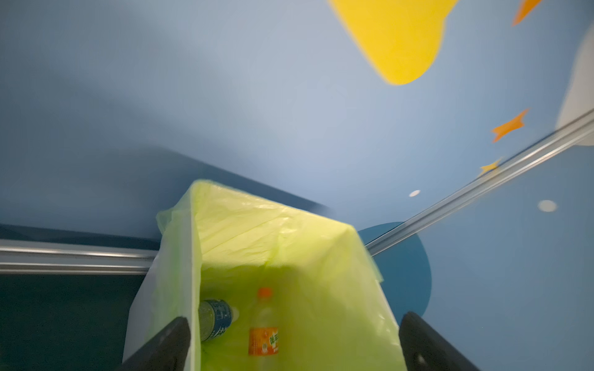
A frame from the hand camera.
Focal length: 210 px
Relative to my fingers, the blue label at (217, 317) is on my left.
To be level with the blue label at (217, 317), the gripper must still advance 0.156 m.
